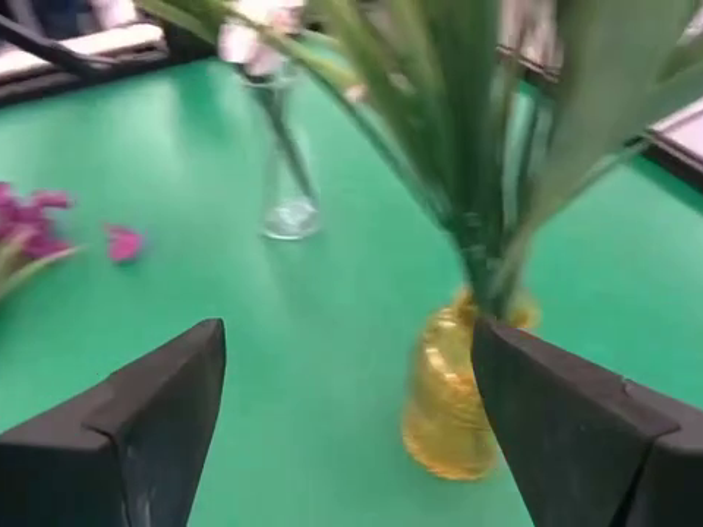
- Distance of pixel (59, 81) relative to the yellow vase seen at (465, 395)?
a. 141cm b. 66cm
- b.
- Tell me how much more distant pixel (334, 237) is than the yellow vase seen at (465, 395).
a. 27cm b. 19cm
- b.
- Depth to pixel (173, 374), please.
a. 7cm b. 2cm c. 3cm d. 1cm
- a.
